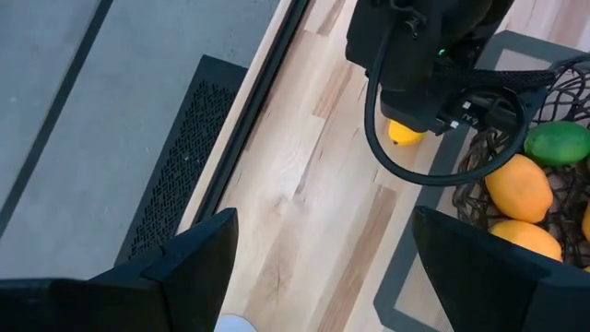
Straight-line distance, gripper fingertips to the lemon at pixel (404, 136), in millimetres? A rough figure will do.
Estimated at 296 mm.
What is the projected distance from the fingertips to the yellow fruit at pixel (517, 184) along the approach direction, in millimetres? A rough figure will do.
Something like 198 mm.
Align with the yellow fruit at pixel (517, 184): left or right?
Confirmed: right.
